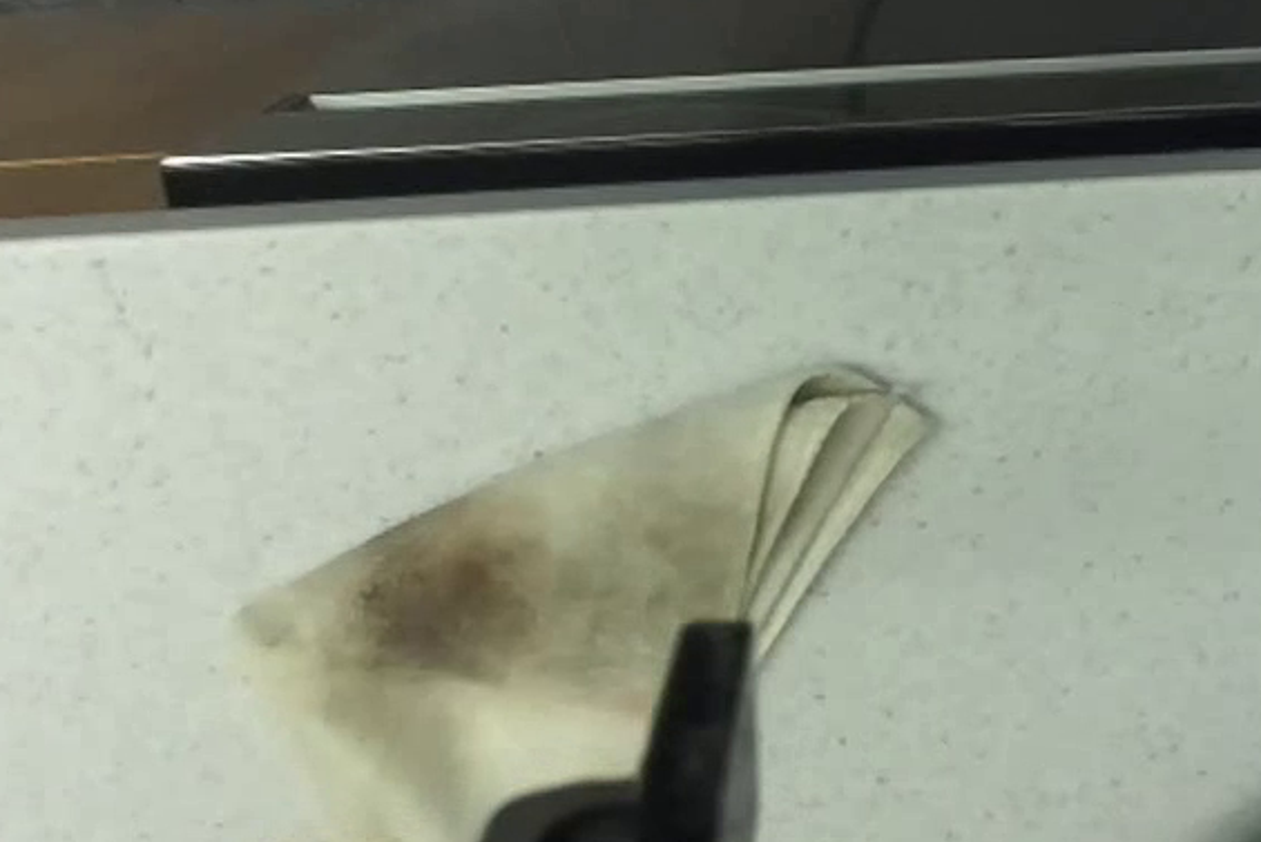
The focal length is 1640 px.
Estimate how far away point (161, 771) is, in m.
0.495
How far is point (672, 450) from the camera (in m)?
0.443
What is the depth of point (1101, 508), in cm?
47.9
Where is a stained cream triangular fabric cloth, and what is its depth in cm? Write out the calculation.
Pixel: (554, 579)
Edge pixels: (302, 760), (917, 453)
Apparent size = √((917 − 302)² + (760 − 453)²) = 687 px
Real size ≈ 19.5 cm
Distance from the camera = focal length × real size / apparent size = 1640 × 19.5 / 687 = 46.6 cm
